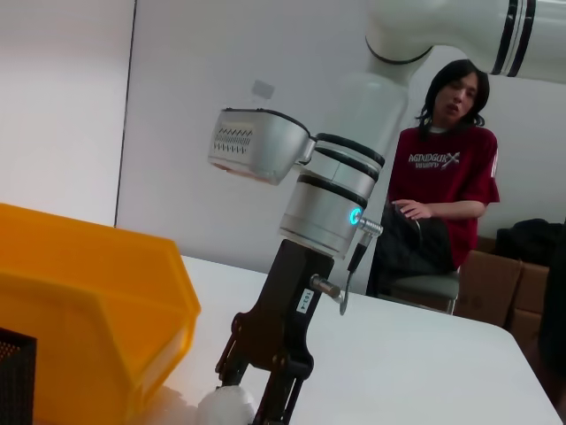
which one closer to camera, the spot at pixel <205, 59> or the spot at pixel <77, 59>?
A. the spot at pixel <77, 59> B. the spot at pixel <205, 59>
A
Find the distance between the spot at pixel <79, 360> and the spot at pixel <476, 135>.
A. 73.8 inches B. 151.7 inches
A
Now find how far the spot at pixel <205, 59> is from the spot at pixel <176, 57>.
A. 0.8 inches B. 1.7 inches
B
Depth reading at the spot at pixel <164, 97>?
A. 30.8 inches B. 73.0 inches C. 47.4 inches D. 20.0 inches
A
